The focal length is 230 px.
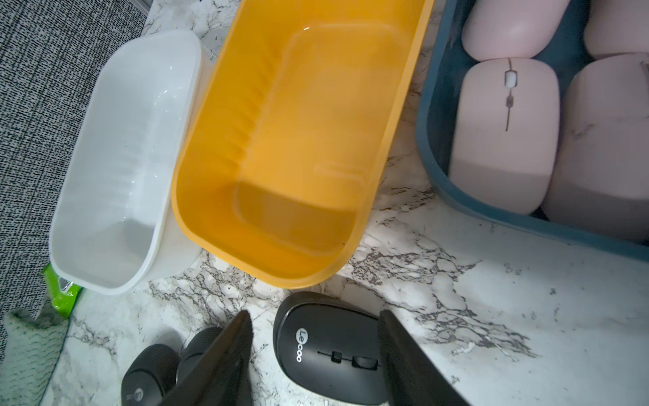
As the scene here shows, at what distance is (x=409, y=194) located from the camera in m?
0.188

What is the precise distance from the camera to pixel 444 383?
0.060 metres

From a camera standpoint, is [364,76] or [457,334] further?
[364,76]

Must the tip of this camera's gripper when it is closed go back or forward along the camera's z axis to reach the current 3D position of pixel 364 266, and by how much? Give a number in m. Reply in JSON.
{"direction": "forward", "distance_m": 0.093}

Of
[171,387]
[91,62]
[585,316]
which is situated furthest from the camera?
[91,62]

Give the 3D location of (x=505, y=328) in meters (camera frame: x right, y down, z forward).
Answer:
(0.125, 0.080, 0.150)

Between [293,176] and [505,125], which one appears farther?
[293,176]

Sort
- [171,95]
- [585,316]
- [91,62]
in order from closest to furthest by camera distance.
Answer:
[585,316] → [171,95] → [91,62]

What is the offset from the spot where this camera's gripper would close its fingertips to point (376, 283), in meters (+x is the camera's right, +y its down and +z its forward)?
(0.047, 0.013, 0.088)

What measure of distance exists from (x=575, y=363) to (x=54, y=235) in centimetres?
42.7

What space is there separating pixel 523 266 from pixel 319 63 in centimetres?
24.0

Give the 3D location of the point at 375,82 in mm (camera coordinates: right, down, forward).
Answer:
(56, -104, 218)

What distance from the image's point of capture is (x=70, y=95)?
0.344 meters

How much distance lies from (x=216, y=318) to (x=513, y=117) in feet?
0.947

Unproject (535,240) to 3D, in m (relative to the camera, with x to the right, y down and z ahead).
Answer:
(0.149, 0.027, 0.155)

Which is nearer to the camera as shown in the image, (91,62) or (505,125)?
(505,125)

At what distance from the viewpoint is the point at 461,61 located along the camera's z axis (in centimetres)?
18.5

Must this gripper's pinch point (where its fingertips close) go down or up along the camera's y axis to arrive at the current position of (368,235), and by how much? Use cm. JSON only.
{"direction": "up", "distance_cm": 2.1}

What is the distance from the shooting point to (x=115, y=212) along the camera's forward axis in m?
0.265

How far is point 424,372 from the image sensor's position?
6.3cm

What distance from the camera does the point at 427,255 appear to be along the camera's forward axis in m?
0.174

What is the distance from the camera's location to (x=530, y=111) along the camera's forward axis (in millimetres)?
148

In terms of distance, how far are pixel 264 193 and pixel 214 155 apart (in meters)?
0.057

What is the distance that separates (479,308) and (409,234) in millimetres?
64

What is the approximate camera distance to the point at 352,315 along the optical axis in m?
0.164

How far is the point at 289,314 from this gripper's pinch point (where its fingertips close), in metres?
0.087

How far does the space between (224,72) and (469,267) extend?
0.244 metres
